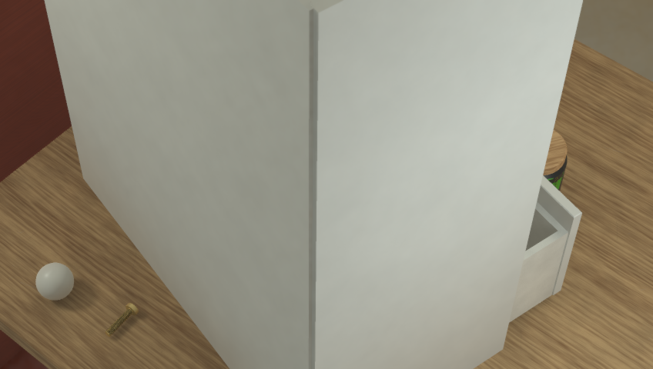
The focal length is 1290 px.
Quick one: point <30, 364> nearer the lens than the bolt at <122, 318>?
=> No
How far does the ball at <55, 281> lie from the point of view of this shot? Use a full sentence.
=> The range from the camera to the ball at <55, 281> is 1453 mm.
Between point <514, 108> and point <396, 40>, which is further from where the shot was taken? Use a full sentence.
=> Of point <396, 40> and point <514, 108>, the one farther from the camera is point <514, 108>.
Distance between the bolt at <122, 318> and point <30, 364> please
Use a full sentence.
=> The vector from the bolt at <122, 318> to point <30, 364> has a length of 789 mm.
Range to point <242, 233>? Use a full sentence.
=> In camera coordinates, point <242, 233> has a depth of 1166 mm.
Compute the depth difference, point <70, 252> minus point <404, 8>. Use a full sentence.
=> With point <404, 8> set to zero depth, point <70, 252> sits at 640 mm.
What depth does the camera see point <198, 149> at? Use a full sentence.
=> The depth at point <198, 149> is 1159 mm.
